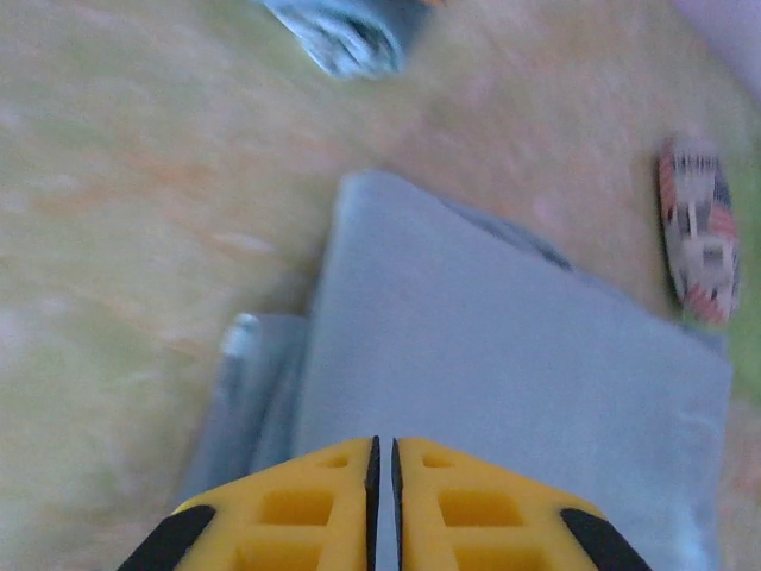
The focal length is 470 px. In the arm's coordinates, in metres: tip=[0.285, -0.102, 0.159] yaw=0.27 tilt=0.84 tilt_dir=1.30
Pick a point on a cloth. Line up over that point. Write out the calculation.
Cloth: at (498, 370)
Going straight down, the gripper lands at: (238, 396)
Offset right in the image ≈ 0.127 m
Offset up in the image ≈ 0.014 m
Image right, in the arm's axes = (cos(yaw), sin(yaw)) = (cos(0.27), sin(0.27)) = (0.964, 0.267)
Image up, in the arm's axes = (-sin(yaw), cos(yaw)) = (-0.267, 0.964)
Move = offset right · image right + offset up · image up = 0.127 · (0.964, 0.267) + 0.014 · (-0.267, 0.964) = (0.119, 0.047) m
New position = tip + move = (0.285, -0.102) + (0.119, 0.047) = (0.404, -0.055) m
Length of the move = √(0.119² + 0.047²) = 0.128 m
Lined up to begin with (within 0.02 m)? 0.128 ≥ 0.02, so no
